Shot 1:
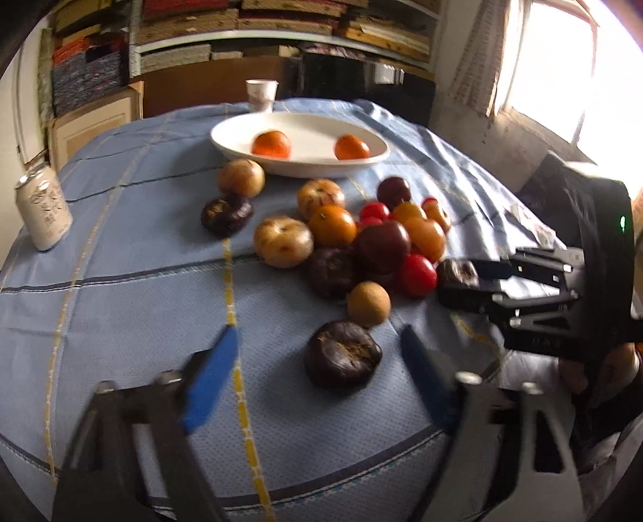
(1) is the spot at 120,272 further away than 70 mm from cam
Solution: yes
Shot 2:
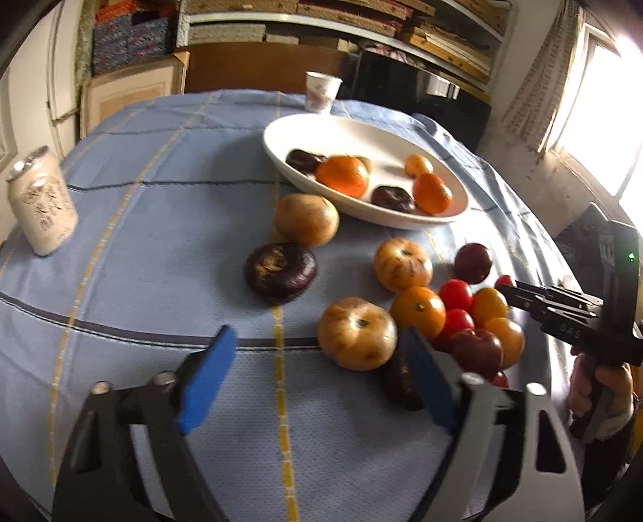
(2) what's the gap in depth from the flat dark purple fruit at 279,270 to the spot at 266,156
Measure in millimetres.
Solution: 126
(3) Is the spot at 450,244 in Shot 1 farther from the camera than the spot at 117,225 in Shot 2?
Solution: yes
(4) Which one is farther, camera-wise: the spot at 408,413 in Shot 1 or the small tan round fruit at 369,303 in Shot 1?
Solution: small tan round fruit at 369,303 in Shot 1
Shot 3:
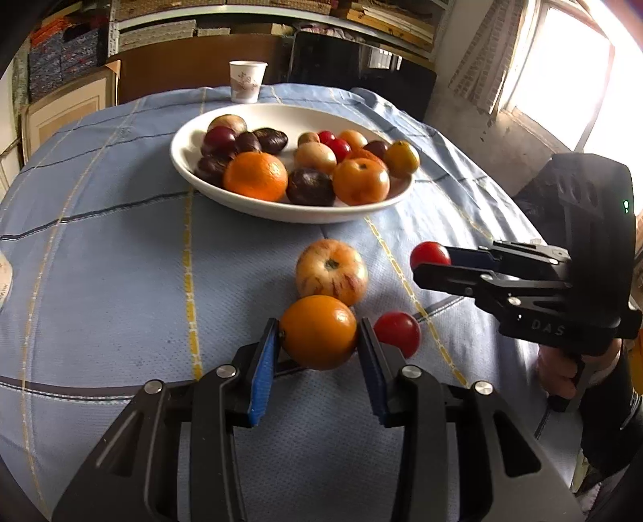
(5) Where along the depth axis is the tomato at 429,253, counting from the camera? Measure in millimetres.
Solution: 156
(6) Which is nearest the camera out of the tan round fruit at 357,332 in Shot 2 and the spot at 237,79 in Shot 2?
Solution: tan round fruit at 357,332 in Shot 2
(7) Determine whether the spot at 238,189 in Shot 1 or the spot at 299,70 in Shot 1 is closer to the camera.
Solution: spot at 238,189 in Shot 1
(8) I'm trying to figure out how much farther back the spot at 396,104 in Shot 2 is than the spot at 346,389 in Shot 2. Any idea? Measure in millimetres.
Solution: 955
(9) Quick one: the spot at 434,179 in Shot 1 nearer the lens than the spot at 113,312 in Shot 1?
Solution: no
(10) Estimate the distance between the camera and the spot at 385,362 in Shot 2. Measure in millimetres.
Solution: 124
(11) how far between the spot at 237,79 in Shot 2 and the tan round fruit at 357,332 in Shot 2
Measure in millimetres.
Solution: 1317
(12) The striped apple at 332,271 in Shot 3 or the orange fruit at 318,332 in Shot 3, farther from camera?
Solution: striped apple
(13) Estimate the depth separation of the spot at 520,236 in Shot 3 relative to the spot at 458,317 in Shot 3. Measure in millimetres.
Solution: 112
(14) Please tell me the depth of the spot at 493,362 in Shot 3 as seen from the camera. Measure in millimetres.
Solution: 153
